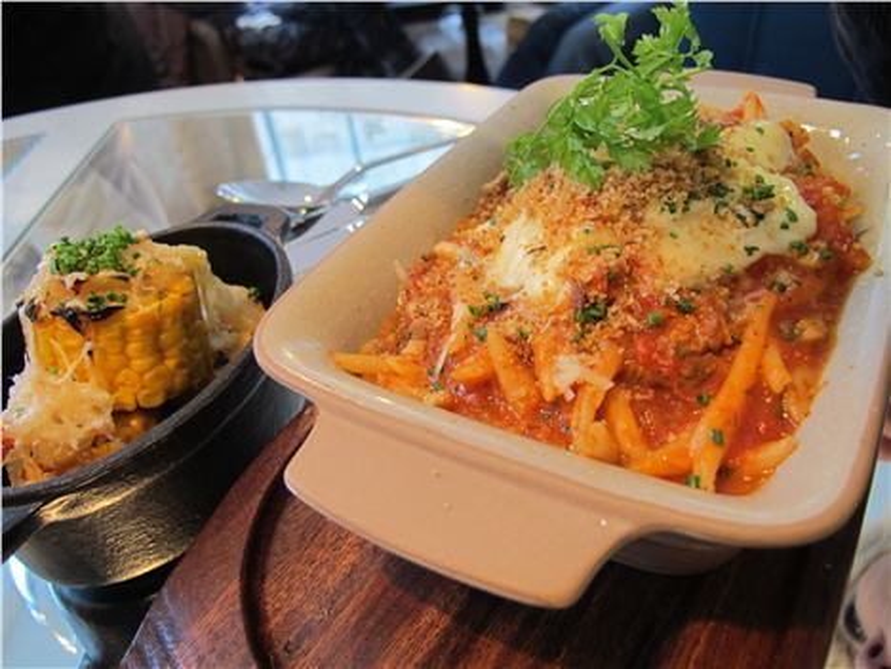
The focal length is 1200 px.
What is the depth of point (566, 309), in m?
0.352
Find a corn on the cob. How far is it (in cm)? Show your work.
Location: (134, 344)
Edge pixels: (35, 353), (208, 340)
Span in pixels = sqrt((208 - 35)**2 + (353 - 340)**2) = 173 px
Real span ~ 5.3 cm
Distance from the camera = focal length * real span / span in pixels = 1200 * 5.3 / 173 = 36.8 cm
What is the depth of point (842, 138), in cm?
41.4
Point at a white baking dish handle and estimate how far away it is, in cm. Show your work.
Location: (454, 513)
Edge pixels: (297, 452), (598, 567)
Span in pixels = sqrt((598 - 297)**2 + (567 - 452)**2) = 322 px
Real span ~ 7.9 cm
Distance from the camera = focal length * real span / span in pixels = 1200 * 7.9 / 322 = 29.4 cm
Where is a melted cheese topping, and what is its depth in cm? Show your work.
Location: (728, 231)
Edge pixels: (657, 254), (808, 206)
Span in pixels = sqrt((808 - 657)**2 + (254 - 206)**2) = 158 px
Real span ~ 4.7 cm
Distance from the camera = focal length * real span / span in pixels = 1200 * 4.7 / 158 = 35.7 cm
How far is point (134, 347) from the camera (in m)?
0.365
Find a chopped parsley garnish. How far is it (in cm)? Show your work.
Location: (92, 254)
Edge pixels: (50, 262), (136, 241)
Span in pixels = sqrt((136 - 50)**2 + (262 - 241)**2) = 89 px
Real span ~ 2.7 cm
Distance from the camera = focal length * real span / span in pixels = 1200 * 2.7 / 89 = 36.4 cm
